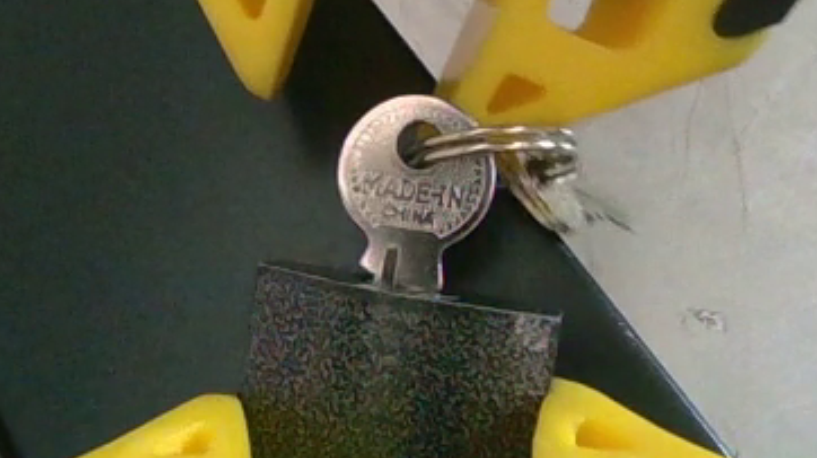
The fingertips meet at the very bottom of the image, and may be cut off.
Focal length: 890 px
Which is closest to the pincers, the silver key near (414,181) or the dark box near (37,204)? silver key
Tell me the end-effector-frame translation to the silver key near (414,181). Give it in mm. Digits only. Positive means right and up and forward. [+2, +25, +14]
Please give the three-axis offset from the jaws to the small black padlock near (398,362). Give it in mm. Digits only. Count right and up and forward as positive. [+1, +14, -2]
